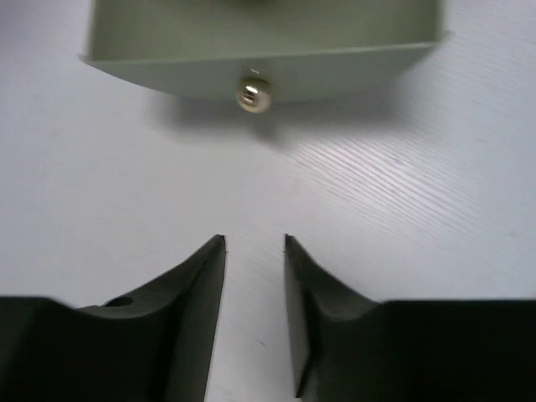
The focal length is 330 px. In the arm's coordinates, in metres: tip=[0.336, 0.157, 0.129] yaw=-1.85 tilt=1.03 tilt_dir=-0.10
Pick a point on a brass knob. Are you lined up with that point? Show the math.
Brass knob: at (254, 95)
Where the gripper would land, going straight down: (300, 243)
Gap right in the picture ~ -0.019 m
Gap up in the picture ~ 0.095 m
Picture right, in the arm's axes = (cos(yaw), sin(yaw)) = (cos(-1.85), sin(-1.85)) = (-0.276, -0.961)
Picture up, in the arm's axes = (-sin(yaw), cos(yaw)) = (0.961, -0.276)
Move = gap right * picture right + gap up * picture up = -0.019 * (-0.276, -0.961) + 0.095 * (0.961, -0.276) = (0.097, -0.008) m
New position = tip + move = (0.336, 0.157) + (0.097, -0.008) = (0.433, 0.149) m
Distance to move = sqrt(0.097**2 + (-0.008)**2) = 0.097 m
Lined up (within 0.02 m)? 0.097 >= 0.02, so no
